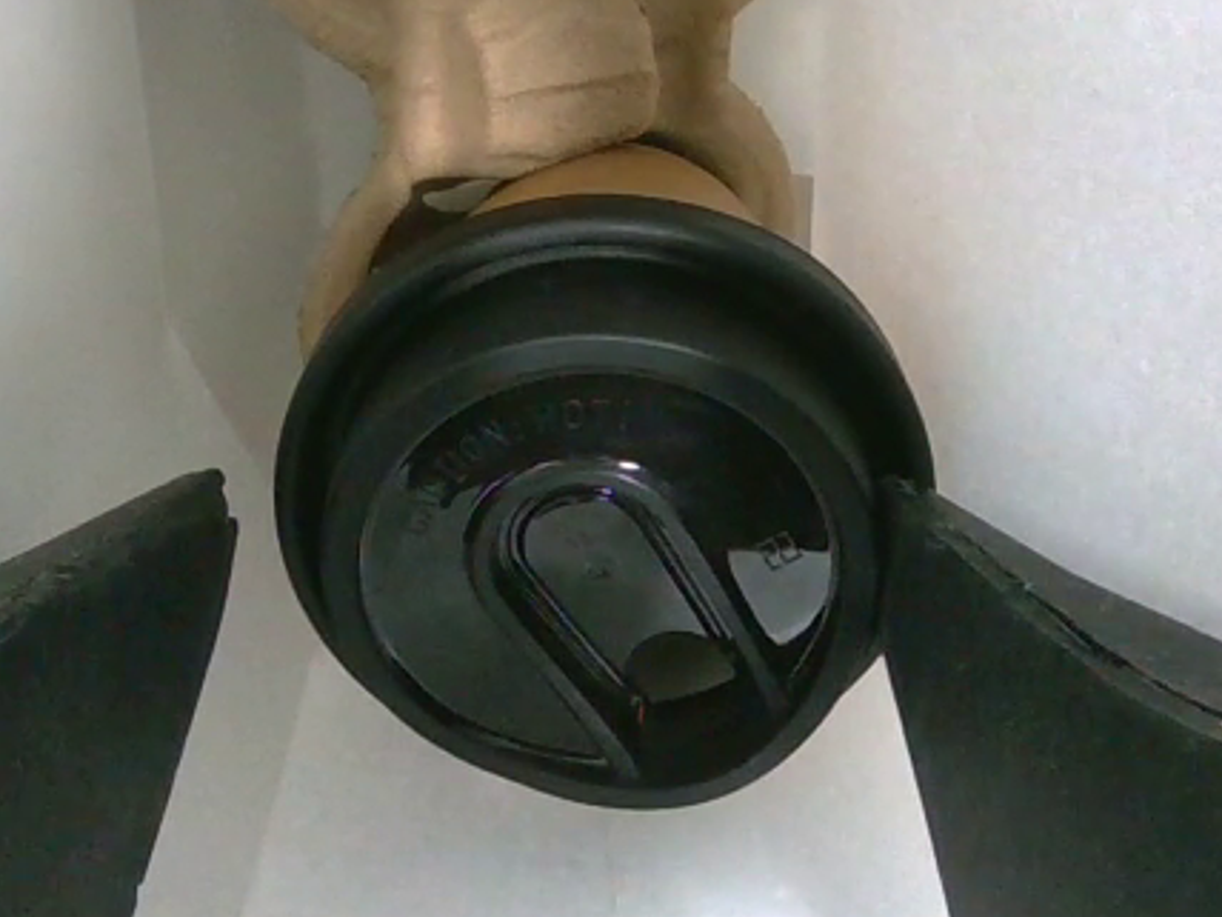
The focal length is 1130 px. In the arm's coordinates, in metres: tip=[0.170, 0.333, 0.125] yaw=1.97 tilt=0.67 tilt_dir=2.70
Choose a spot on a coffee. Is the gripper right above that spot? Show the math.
Coffee: pixel (603, 544)
Spot straight below the gripper: (541, 504)
Error right in the image ≈ -0.004 m
Error up in the image ≈ 0.009 m (as if seen from straight overhead; perspective puts the point's pixel below the landing spot)
Image right, in the arm's axes = (cos(yaw), sin(yaw)) = (cos(1.97), sin(1.97)) = (-0.389, 0.921)
Image up, in the arm's axes = (-sin(yaw), cos(yaw)) = (-0.921, -0.389)
Move = error right × image right + error up × image up = -0.004 × (-0.389, 0.921) + 0.009 × (-0.921, -0.389) = (-0.007, -0.007) m
Target = tip + move = (0.170, 0.333) + (-0.007, -0.007) = (0.163, 0.326) m
Distance to move = √((-0.007)² + (-0.007)²) = 0.010 m
Lined up (within 0.02 m)? 0.010 < 0.02, so yes
